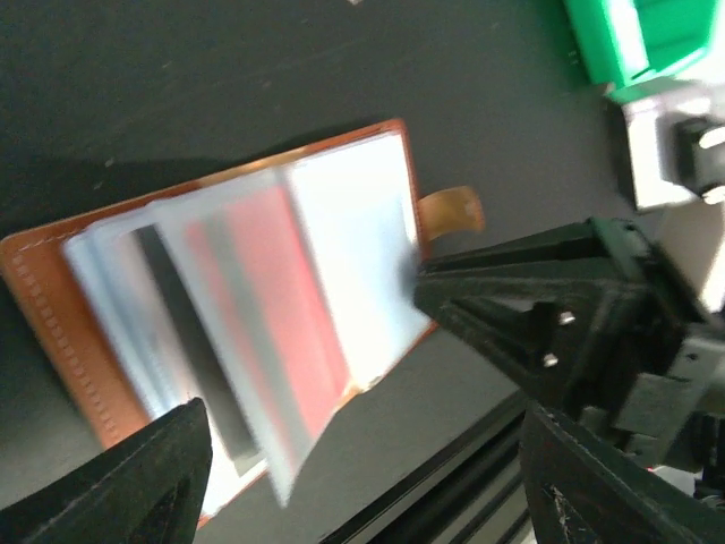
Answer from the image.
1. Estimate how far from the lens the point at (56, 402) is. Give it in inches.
4.7
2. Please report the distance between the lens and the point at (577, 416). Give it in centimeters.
17.0
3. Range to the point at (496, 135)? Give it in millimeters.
272
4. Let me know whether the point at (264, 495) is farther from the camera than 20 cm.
nope
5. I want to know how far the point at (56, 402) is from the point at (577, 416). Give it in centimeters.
17.5
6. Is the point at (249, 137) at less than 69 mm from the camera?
nope
